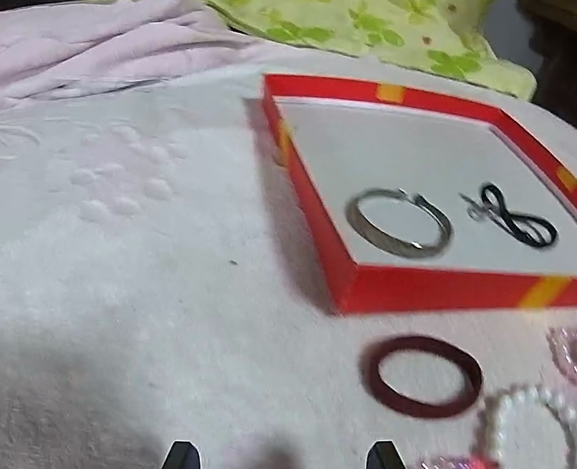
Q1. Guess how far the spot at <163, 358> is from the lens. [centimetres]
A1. 17.5 centimetres

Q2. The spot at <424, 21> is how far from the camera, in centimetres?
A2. 76.8 centimetres

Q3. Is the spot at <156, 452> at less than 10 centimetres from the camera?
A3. no

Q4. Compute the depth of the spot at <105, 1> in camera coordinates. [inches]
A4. 21.2 inches

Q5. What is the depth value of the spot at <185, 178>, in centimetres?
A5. 28.8 centimetres

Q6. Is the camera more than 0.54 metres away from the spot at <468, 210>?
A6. no

